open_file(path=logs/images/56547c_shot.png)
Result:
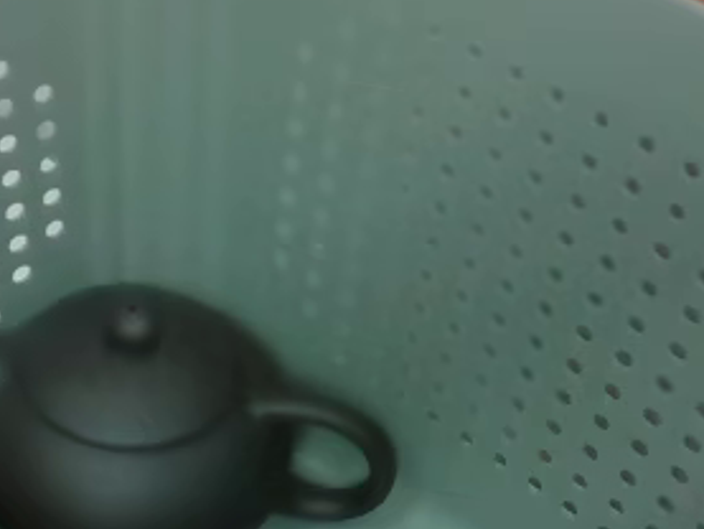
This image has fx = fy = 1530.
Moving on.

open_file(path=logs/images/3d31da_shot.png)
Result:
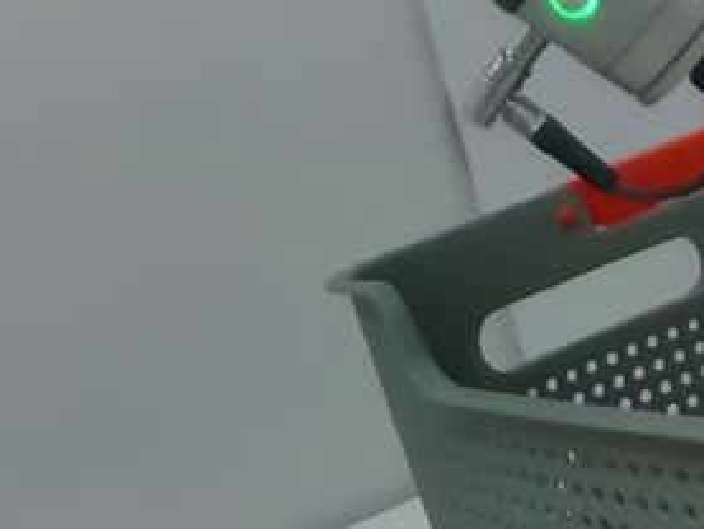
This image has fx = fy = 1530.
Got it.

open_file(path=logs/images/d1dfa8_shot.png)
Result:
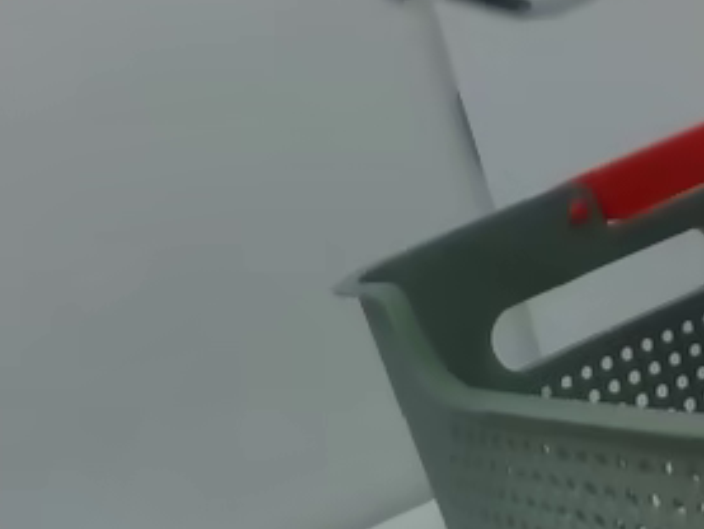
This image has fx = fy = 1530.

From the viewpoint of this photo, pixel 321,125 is 93.9 cm away.
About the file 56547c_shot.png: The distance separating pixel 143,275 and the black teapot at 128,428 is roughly 7.0 cm.
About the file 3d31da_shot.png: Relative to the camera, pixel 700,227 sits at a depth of 66.6 cm.
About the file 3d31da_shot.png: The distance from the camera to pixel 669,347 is 66.3 cm.
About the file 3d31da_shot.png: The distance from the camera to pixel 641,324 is 65.7 cm.
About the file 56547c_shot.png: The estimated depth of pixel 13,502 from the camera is 35.6 cm.
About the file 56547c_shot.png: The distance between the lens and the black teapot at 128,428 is 35.0 cm.
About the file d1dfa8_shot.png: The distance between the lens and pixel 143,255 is 90.2 cm.
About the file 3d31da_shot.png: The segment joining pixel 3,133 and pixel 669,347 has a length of 40.9 cm.
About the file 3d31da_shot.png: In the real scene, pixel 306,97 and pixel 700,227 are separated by 33.6 cm, point to point.
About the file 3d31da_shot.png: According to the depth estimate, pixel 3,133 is 87.4 cm from the camera.
